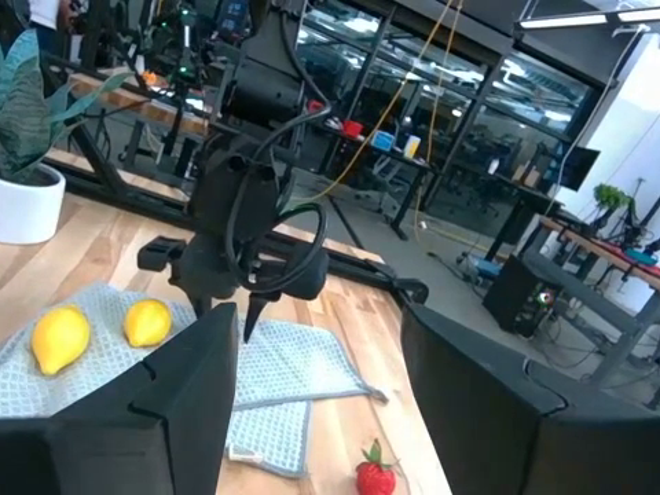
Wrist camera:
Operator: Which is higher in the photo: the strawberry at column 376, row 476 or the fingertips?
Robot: the fingertips
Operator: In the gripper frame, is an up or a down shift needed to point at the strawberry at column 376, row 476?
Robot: down
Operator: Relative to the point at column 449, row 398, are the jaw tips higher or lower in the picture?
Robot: higher
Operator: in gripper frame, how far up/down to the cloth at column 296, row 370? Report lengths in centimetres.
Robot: down 24.7
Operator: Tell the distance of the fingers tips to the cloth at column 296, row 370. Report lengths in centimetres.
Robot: 40.5
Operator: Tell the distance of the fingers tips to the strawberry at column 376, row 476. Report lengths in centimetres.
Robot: 32.4
